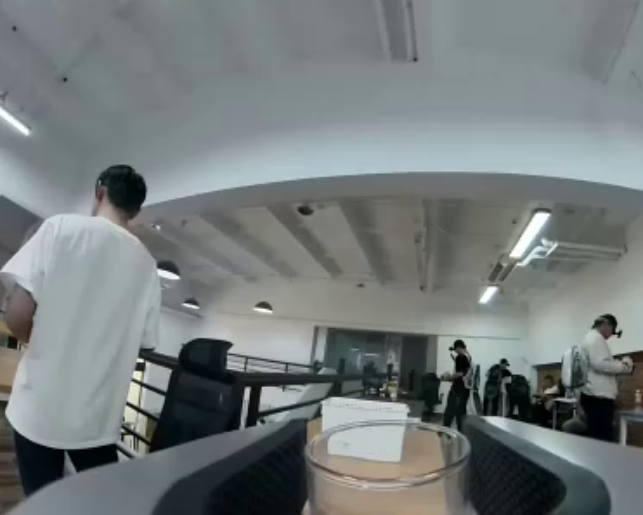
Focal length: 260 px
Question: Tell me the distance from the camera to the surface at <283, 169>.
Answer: 1.74 m

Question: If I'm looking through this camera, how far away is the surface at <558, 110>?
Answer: 1.21 m

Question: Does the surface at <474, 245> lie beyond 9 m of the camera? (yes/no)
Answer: No

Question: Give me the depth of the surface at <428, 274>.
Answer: 5.49 m

